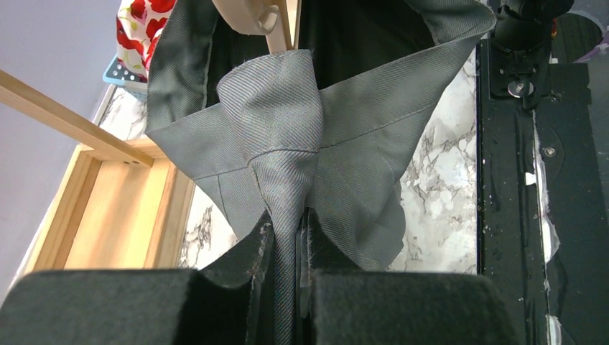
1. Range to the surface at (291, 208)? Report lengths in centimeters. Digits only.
11.5
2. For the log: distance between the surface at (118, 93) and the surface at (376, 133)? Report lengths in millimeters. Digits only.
688
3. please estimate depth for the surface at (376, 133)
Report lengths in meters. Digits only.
0.175
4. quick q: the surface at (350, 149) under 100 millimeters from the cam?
No.
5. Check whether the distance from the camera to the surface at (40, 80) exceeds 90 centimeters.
No.
